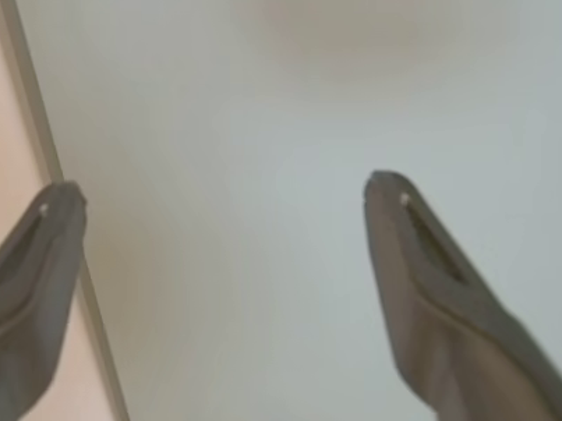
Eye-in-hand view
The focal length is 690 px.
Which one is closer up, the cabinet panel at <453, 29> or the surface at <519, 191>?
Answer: The cabinet panel at <453, 29>.
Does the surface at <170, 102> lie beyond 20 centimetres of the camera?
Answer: Yes.
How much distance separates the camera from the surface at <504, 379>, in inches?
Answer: The camera is 3.0 inches from the surface at <504, 379>.
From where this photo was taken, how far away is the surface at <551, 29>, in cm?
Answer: Looks like 31.5 centimetres.
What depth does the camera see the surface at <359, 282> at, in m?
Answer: Approximately 0.403 metres.
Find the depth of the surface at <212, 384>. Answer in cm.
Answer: It's about 45.0 centimetres away.
